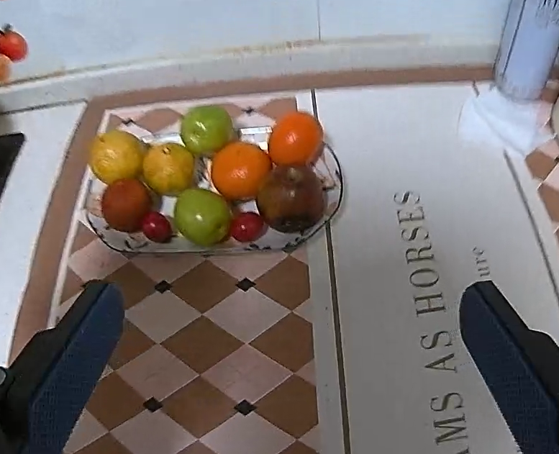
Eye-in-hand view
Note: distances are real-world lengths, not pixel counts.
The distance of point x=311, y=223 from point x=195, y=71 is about 29.8 cm.
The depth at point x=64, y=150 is 55.2 cm.
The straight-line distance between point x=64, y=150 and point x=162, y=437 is 39.8 cm.
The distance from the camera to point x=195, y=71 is 57.8 cm.
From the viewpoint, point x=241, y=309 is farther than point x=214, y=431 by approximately 6.1 cm.
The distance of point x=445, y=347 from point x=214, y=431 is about 21.6 cm.
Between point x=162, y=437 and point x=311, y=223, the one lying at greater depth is point x=311, y=223.
